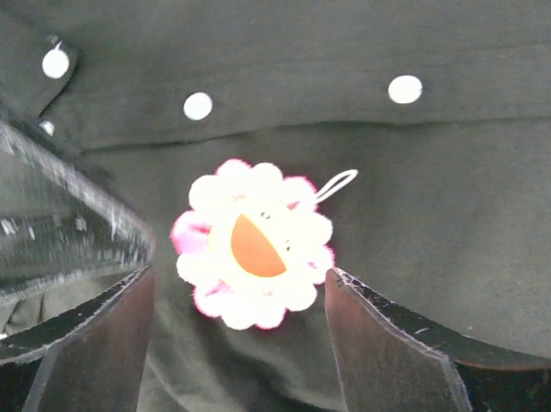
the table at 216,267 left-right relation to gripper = Table not visible.
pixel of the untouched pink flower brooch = 254,245
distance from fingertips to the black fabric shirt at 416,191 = 87 mm.
